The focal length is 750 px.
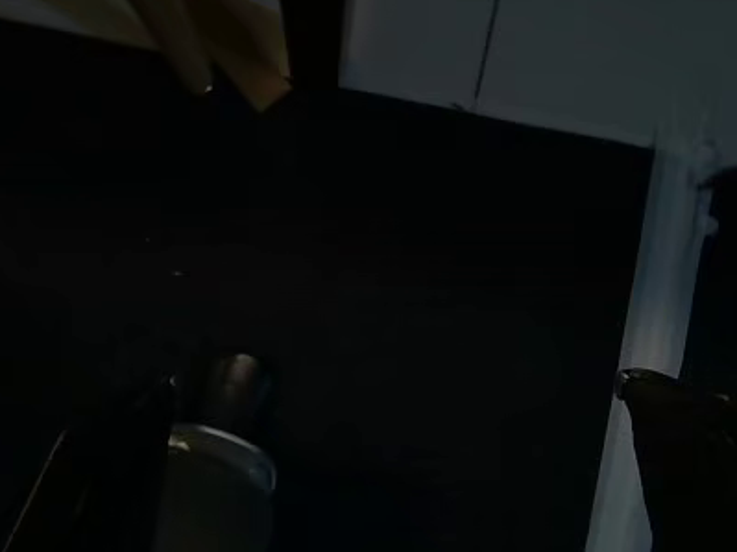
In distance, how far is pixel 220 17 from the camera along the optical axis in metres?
0.68

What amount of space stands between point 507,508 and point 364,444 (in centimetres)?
14.3

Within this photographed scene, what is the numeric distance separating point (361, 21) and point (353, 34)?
0.01 m

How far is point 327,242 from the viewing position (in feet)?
2.24

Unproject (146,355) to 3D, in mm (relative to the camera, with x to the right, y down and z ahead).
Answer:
(-199, 71, 663)

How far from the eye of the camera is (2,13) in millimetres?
660

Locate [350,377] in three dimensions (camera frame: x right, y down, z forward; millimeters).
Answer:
(-18, 92, 680)

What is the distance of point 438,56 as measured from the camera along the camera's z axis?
2.311 ft

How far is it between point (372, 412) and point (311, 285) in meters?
0.13

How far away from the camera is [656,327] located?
708 mm

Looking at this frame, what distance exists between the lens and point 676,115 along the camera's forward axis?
0.72 meters

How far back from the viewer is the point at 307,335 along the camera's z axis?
67.7 centimetres

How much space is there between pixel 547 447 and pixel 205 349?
324 millimetres

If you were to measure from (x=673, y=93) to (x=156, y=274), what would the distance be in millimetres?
509

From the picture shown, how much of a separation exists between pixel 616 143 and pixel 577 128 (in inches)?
1.53

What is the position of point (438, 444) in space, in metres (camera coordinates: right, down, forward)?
(0.063, 0.153, 0.684)

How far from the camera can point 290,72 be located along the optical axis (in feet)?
2.15

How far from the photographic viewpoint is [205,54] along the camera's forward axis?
0.65 m
